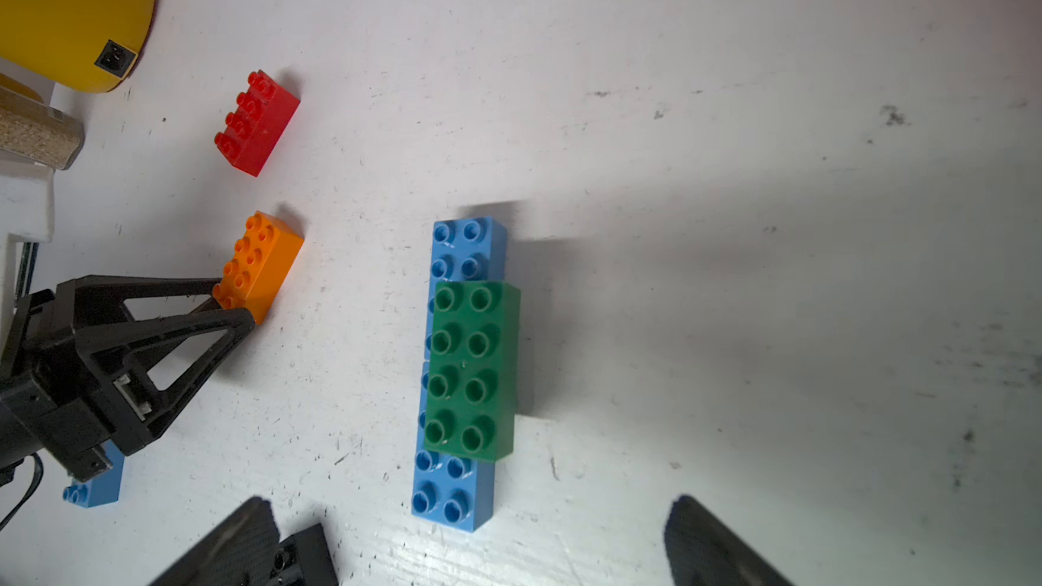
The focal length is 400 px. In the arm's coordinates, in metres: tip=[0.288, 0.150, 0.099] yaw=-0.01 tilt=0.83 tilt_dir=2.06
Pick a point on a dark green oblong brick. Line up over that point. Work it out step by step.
Dark green oblong brick: pixel (474, 370)
Where the gripper would land: (568, 464)
Offset right in the image: about -0.024 m
Offset up in the image: about 0.035 m
Image right, in the arm's axes = (cos(yaw), sin(yaw)) = (cos(-0.01), sin(-0.01)) = (1.000, -0.010)
Image up, in the arm's axes = (-sin(yaw), cos(yaw)) = (0.010, 1.000)
Move = offset right * image right + offset up * image up = -0.024 * (1.000, -0.010) + 0.035 * (0.010, 1.000) = (-0.024, 0.035) m
New position = tip + move = (0.288, 0.150) + (-0.024, 0.035) = (0.264, 0.185) m
Distance to move = sqrt((-0.024)^2 + 0.035^2) = 0.042 m
Lined up already (within 0.02 m)? 0.042 >= 0.02, so no
